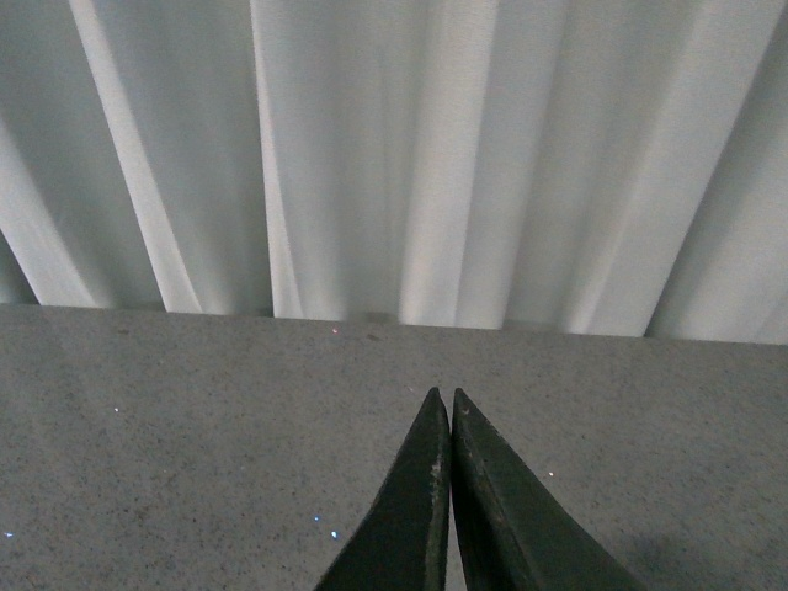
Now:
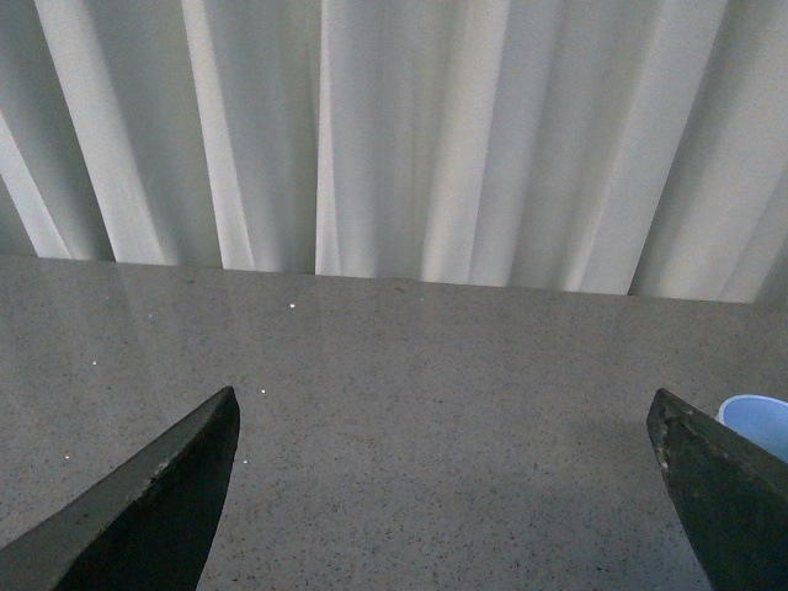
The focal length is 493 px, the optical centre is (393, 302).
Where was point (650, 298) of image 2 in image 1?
[672, 341]
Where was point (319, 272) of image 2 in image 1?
[277, 315]
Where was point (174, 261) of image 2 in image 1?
[106, 304]
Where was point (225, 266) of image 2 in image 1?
[168, 309]
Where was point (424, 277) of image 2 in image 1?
[402, 320]
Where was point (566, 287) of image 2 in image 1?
[572, 329]
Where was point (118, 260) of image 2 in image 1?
[42, 303]
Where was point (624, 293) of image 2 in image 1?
[641, 336]
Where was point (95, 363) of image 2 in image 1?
out of view
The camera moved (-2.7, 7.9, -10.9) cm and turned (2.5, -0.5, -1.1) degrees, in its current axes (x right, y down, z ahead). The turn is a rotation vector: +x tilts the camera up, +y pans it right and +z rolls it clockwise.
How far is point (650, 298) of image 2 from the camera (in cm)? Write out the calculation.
In image 1: (672, 341)
Lens distortion: small
Without the rotation = (672, 341) rotated by (-2.5, 0.5, 1.1) degrees = (678, 368)
Parallax in y = 368 - 298 = 70 px
Pixels from centre = 368 - 302 = 66 px
Depth = (focal length * move down - pixels from centre * move ahead) / parallax = (493 * 7.9 - 66 * (-10.9)) / 70 = (3894.7 - (-719.4)) / 70 = 4614.1 / 70 = 65.9 cm
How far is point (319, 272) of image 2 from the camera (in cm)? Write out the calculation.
In image 1: (277, 315)
Lens distortion: small
Without the rotation = (277, 315) rotated by (-2.5, 0.5, 1.1) degrees = (281, 334)
Parallax in y = 334 - 272 = 62 px
Pixels from centre = 334 - 302 = 32 px
Depth = (focal length * move down - pixels from centre * move ahead) / parallax = (493 * 7.9 - 32 * (-10.9)) / 62 = (3894.7 - (-348.8)) / 62 = 4243.5 / 62 = 68.4 cm
